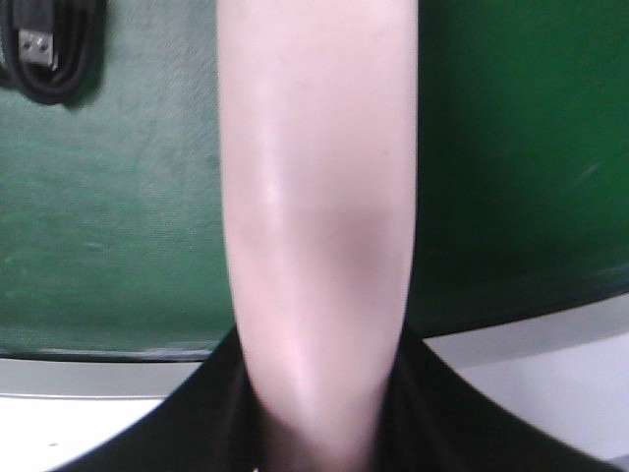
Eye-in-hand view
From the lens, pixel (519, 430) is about 68 mm away.
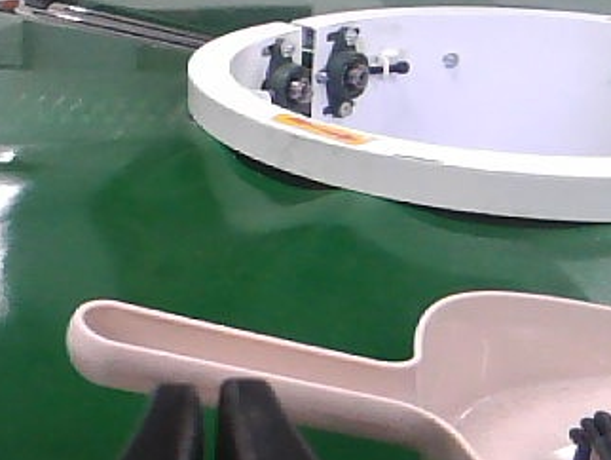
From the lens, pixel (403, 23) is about 1136 mm away.
